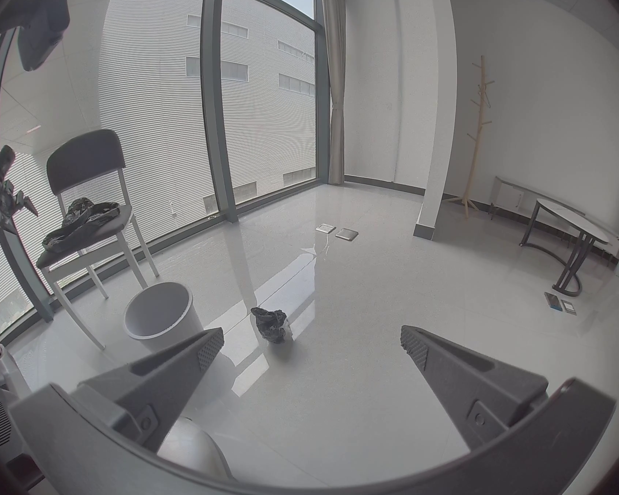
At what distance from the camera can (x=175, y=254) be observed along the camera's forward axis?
106.1 cm

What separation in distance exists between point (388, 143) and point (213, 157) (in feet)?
6.643

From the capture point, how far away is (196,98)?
0.990m

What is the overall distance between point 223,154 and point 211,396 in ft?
4.520

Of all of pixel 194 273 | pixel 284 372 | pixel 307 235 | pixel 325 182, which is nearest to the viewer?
pixel 284 372

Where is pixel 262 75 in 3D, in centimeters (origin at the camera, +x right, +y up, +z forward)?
(-43.7, 156.2, 129.3)

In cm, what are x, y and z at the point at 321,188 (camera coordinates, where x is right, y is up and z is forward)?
(14.6, 74.2, 229.4)

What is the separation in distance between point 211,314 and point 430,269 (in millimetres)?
1110

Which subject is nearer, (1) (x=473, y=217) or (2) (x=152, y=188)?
(2) (x=152, y=188)

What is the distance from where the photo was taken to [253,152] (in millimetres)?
1560

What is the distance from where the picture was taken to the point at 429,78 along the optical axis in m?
1.399

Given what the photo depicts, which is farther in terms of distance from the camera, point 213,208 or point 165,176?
point 213,208

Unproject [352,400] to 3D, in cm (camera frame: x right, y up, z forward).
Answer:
(12.5, -44.7, 45.7)

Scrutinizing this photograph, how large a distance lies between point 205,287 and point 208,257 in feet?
0.897

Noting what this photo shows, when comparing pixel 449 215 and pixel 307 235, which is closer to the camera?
pixel 307 235

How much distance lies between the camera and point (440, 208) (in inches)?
68.69

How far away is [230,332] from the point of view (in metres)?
0.653

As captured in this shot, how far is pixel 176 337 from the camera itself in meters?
0.403

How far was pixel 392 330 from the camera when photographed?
651mm

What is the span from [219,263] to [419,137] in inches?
95.97

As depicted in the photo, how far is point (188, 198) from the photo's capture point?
48.80 inches

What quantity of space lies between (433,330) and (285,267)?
745 millimetres

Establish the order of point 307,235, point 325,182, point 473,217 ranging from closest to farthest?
1. point 307,235
2. point 473,217
3. point 325,182
